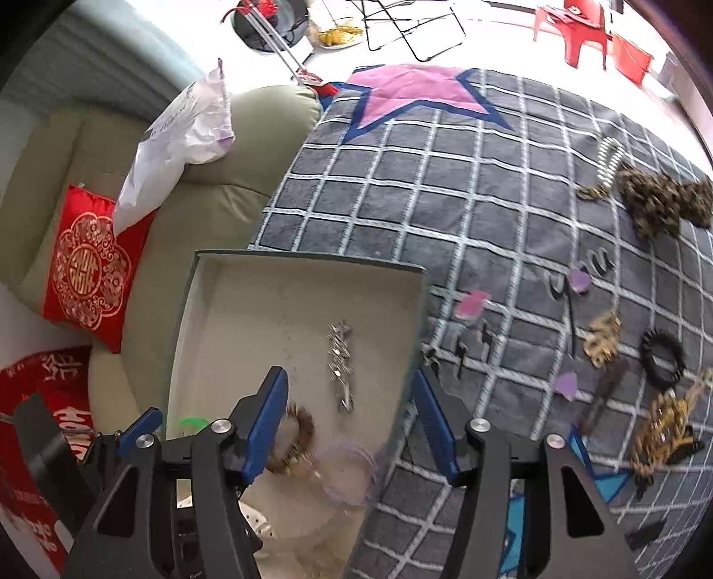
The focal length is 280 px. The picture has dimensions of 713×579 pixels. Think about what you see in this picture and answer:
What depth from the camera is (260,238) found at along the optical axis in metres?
0.242

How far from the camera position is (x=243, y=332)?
0.225m

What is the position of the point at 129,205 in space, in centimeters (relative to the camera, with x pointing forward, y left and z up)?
(43.2, 48.5, 21.8)

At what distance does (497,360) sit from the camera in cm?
15.3

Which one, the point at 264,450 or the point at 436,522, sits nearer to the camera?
the point at 264,450

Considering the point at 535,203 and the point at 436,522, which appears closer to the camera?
the point at 436,522

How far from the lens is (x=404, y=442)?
162 mm

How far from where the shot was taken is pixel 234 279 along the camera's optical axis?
0.776 ft

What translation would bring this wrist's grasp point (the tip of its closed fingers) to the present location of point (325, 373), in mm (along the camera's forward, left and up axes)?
(59, 18, -12)

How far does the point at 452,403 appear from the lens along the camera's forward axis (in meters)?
0.086

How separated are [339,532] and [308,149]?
34.9cm

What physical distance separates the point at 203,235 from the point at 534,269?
46.8 centimetres

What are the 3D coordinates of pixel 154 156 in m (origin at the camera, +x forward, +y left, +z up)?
(0.448, 0.452, 0.343)

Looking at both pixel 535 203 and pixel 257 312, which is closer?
pixel 535 203

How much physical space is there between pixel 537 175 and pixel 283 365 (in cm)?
25.3

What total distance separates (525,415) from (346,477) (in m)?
0.128

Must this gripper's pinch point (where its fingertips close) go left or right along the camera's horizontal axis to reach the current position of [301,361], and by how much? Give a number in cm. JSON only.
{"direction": "left", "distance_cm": 3.6}

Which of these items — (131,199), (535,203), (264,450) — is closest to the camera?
(264,450)

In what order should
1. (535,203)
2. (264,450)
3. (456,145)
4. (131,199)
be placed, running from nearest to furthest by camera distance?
(264,450) → (535,203) → (456,145) → (131,199)

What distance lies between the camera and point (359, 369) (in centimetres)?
18.0

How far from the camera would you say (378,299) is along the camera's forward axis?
18.2 cm

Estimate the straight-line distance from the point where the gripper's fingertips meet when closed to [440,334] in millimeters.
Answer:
72

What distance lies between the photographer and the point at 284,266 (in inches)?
7.91

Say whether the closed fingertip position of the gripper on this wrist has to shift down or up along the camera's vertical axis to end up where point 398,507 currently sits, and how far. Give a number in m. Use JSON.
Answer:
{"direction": "down", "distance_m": 0.107}

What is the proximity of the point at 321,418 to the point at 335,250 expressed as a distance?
127 mm

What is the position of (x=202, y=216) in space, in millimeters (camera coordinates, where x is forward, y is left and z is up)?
(427, 265, 158)

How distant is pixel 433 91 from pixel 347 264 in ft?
0.734
